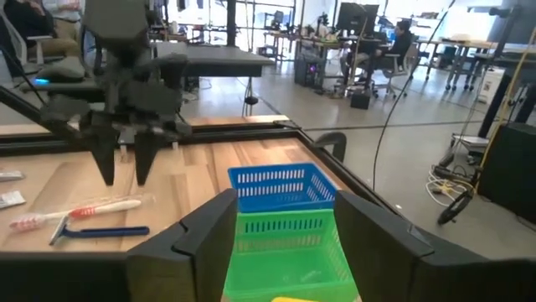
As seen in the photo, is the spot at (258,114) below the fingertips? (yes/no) no
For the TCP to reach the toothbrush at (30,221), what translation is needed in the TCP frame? 12.9 inches left, 6.3 inches down, 8.3 inches forward
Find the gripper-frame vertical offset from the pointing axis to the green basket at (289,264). 7.7 inches down
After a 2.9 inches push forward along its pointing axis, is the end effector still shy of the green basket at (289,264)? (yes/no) yes
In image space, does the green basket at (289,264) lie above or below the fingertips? below
